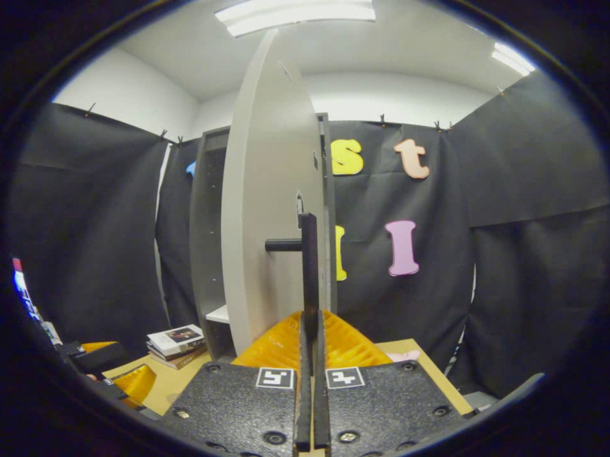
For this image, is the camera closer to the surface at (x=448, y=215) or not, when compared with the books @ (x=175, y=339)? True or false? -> false
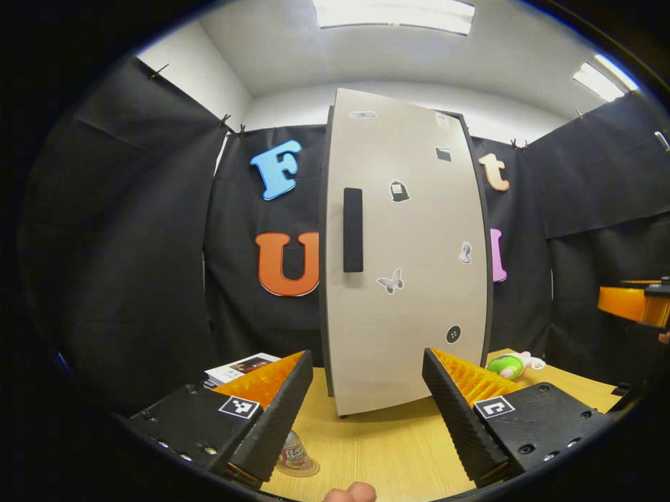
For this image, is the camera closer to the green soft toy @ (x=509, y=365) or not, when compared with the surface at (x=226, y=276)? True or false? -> true
